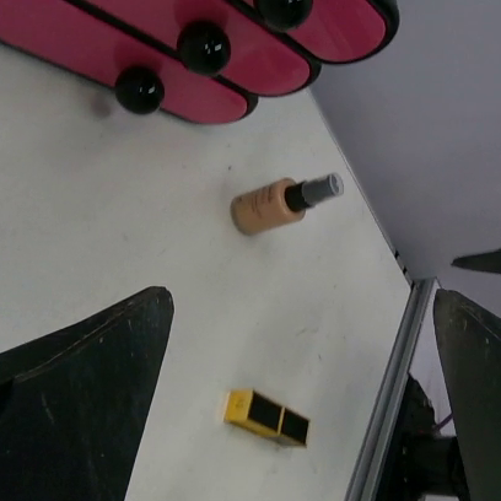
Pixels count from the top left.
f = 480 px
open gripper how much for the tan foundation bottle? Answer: Approximately 3.5cm.
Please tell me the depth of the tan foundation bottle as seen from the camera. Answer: Approximately 37.9cm.
